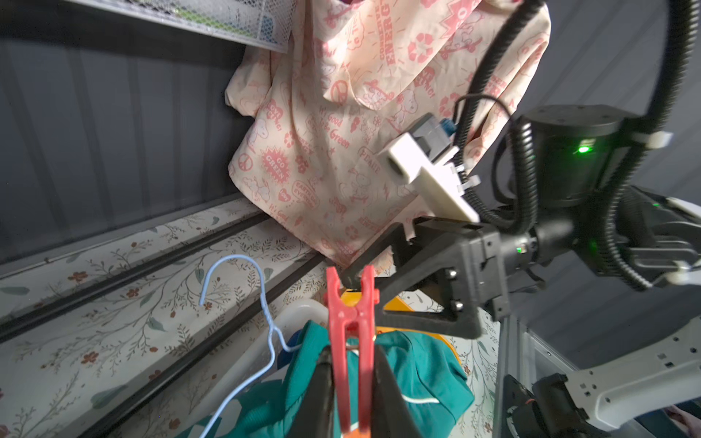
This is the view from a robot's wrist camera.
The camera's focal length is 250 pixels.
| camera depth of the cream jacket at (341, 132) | 42.8 cm |
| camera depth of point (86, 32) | 29.1 cm |
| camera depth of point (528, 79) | 28.2 cm |
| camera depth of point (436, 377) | 26.8 cm |
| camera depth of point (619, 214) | 19.7 cm |
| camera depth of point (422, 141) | 18.0 cm |
